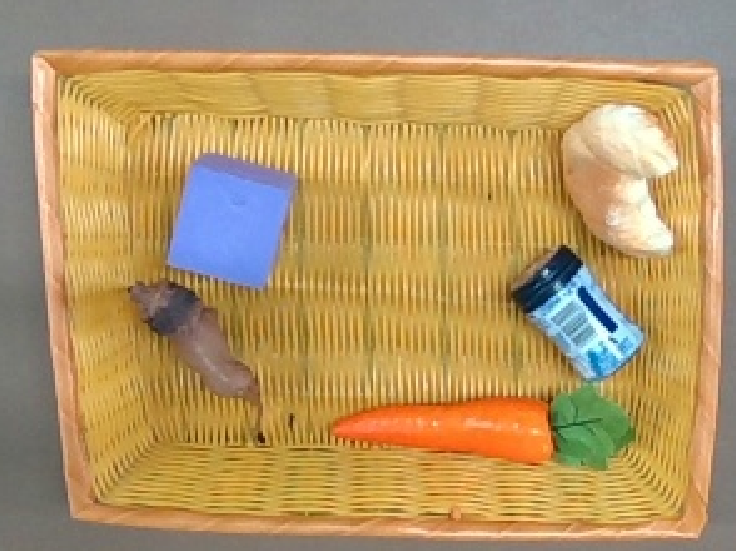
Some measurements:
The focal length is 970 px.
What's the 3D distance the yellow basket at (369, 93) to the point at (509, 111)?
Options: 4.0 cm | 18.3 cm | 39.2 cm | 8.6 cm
8.6 cm
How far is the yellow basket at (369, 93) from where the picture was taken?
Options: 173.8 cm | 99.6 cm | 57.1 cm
57.1 cm
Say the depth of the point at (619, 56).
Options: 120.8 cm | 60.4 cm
60.4 cm
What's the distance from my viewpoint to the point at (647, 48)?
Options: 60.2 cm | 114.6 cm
60.2 cm
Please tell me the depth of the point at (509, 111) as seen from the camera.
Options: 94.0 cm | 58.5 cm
58.5 cm
